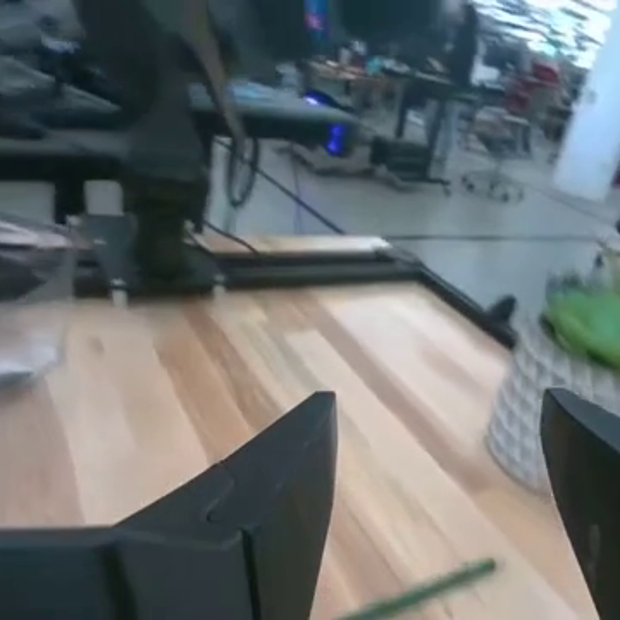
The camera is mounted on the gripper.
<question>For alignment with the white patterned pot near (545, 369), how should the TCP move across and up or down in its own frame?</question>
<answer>11.3 cm right, then 14.3 cm down.</answer>
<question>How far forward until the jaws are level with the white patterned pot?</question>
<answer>Roughly 30.5 cm.</answer>
